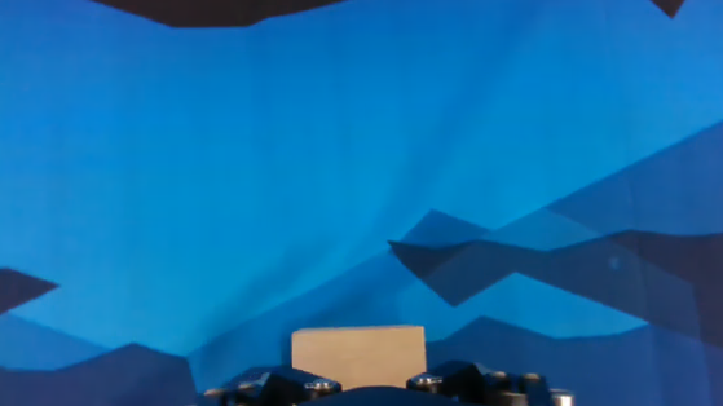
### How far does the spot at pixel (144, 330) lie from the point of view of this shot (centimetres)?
Roughly 31.7 cm

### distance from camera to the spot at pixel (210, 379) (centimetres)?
Roughly 31.3 cm

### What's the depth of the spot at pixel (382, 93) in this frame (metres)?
Roughly 0.345 m

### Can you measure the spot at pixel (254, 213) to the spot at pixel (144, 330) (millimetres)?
Roughly 85 mm

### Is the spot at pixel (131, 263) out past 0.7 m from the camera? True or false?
False

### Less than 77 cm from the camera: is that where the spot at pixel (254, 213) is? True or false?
True

